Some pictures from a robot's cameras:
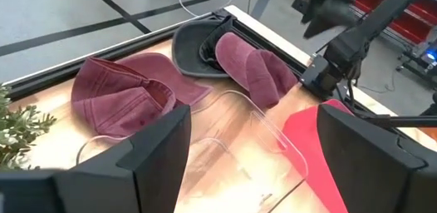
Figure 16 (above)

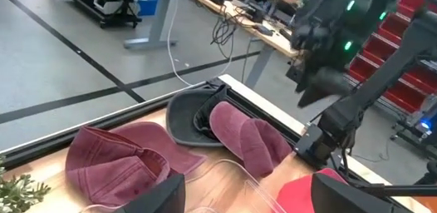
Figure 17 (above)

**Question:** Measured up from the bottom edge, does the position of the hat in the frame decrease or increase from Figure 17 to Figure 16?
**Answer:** increase

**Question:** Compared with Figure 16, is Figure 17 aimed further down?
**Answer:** no

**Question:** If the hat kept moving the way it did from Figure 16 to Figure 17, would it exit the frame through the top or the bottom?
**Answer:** the bottom

